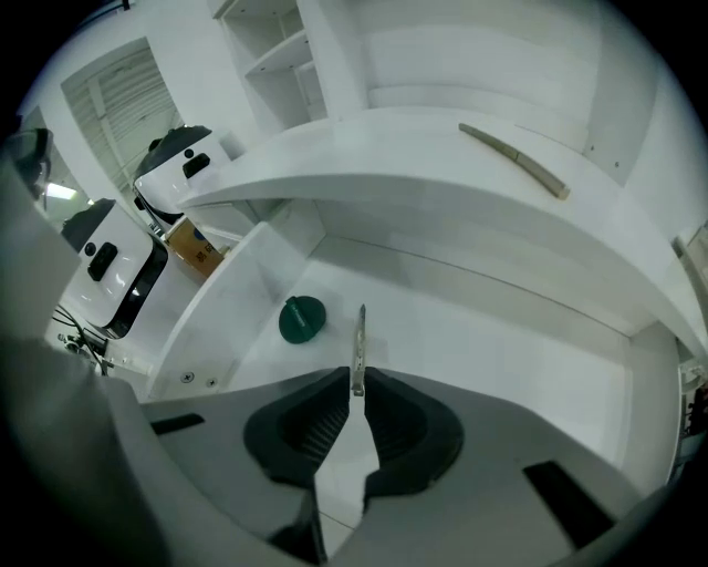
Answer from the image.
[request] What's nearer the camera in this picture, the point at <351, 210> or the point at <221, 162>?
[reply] The point at <351, 210> sits closer.
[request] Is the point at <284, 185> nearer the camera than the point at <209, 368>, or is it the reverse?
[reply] The point at <284, 185> is closer to the camera.
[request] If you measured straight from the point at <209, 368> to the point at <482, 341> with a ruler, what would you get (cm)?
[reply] About 28 cm, straight-line.
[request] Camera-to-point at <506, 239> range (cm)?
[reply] The point at <506, 239> sits about 12 cm away.
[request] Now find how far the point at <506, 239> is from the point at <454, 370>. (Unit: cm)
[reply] ~13 cm
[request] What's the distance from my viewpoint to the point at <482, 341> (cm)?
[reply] Estimated at 13 cm.
